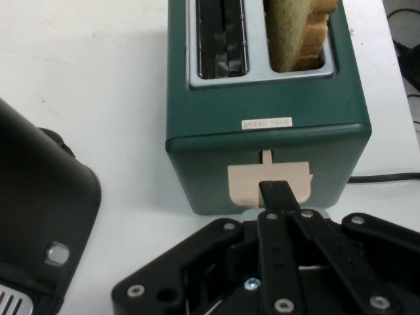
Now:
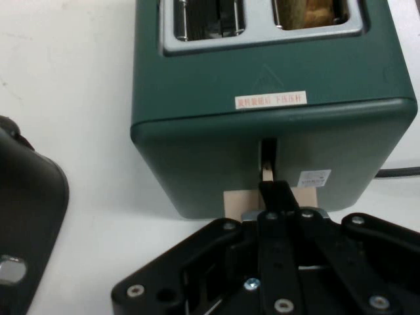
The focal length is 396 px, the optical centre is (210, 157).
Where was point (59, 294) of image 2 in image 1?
[94, 275]
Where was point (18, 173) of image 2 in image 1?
[65, 177]
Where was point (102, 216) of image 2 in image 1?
[128, 213]
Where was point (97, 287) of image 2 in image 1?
[125, 270]
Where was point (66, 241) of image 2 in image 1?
[99, 233]
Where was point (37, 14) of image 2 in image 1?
[71, 41]
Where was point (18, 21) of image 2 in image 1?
[55, 47]
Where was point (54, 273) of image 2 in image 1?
[90, 258]
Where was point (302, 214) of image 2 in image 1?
on the gripper
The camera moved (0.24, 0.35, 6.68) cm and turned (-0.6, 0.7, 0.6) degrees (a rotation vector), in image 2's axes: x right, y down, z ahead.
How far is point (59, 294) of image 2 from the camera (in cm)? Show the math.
In image 1: (94, 275)
Lens distortion: small
Corrected for the turn = (94, 275) rotated by (0.6, -0.7, -0.6) degrees = (90, 272)
Parallax in x = 90 − 59 = 31 px
Pixels from centre = 90 − 210 = -120 px
Depth = (focal length × move right − pixels from centre × move ahead) ÷ parallax = (396 × 0.24 − (-120) × 6.68) ÷ 31 = (95.04 − (-801.6)) ÷ 31 = 896.64 ÷ 31 = 28.9 cm
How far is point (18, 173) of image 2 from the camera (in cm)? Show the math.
In image 1: (65, 177)
Lens distortion: small
Corrected for the turn = (65, 177) rotated by (0.6, -0.7, -0.6) degrees = (60, 174)
Parallax in x = 60 − 18 = 42 px
Pixels from centre = 60 − 210 = -150 px
Depth = (focal length × move right − pixels from centre × move ahead) ÷ parallax = (396 × 0.24 − (-150) × 6.68) ÷ 42 = (95.04 − (-1002)) ÷ 42 = 1097.04 ÷ 42 = 26.1 cm
